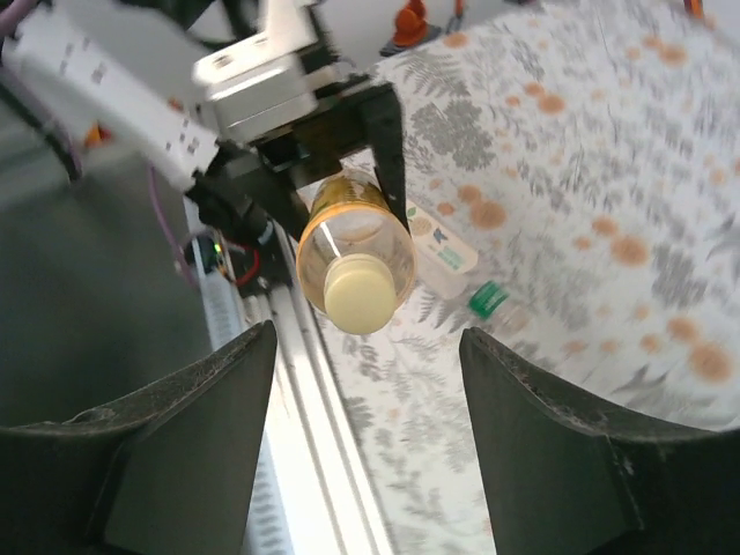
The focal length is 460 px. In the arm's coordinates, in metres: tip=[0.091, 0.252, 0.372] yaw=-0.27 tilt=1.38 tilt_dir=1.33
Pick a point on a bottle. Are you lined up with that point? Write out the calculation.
Bottle: at (355, 257)
Spot straight below the gripper: (426, 466)
Offset right in the image: about -0.010 m
Offset up in the image: about 0.046 m
Image right, in the arm's axes = (cos(yaw), sin(yaw)) = (cos(-0.27), sin(-0.27)) = (0.964, -0.267)
Image up, in the arm's axes = (-sin(yaw), cos(yaw)) = (0.267, 0.964)
Move = offset right * image right + offset up * image up = -0.010 * (0.964, -0.267) + 0.046 * (0.267, 0.964) = (0.003, 0.047) m
Target = tip + move = (0.091, 0.252) + (0.003, 0.047) = (0.094, 0.299) m
Distance to move = sqrt(0.003^2 + 0.047^2) = 0.047 m
Lined up (within 0.02 m)? 0.047 >= 0.02, so no
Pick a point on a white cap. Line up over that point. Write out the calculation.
White cap: at (361, 301)
Spot straight below the gripper: (426, 466)
Offset right in the image: about -0.007 m
Offset up in the image: about 0.025 m
Image right, in the arm's axes = (cos(yaw), sin(yaw)) = (cos(-0.27), sin(-0.27)) = (0.964, -0.267)
Image up, in the arm's axes = (-sin(yaw), cos(yaw)) = (0.267, 0.964)
Move = offset right * image right + offset up * image up = -0.007 * (0.964, -0.267) + 0.025 * (0.267, 0.964) = (0.000, 0.026) m
Target = tip + move = (0.091, 0.252) + (0.000, 0.026) = (0.091, 0.278) m
Distance to move = sqrt(0.000^2 + 0.026^2) = 0.026 m
Lined up to begin with (within 0.02 m)? 0.026 >= 0.02, so no
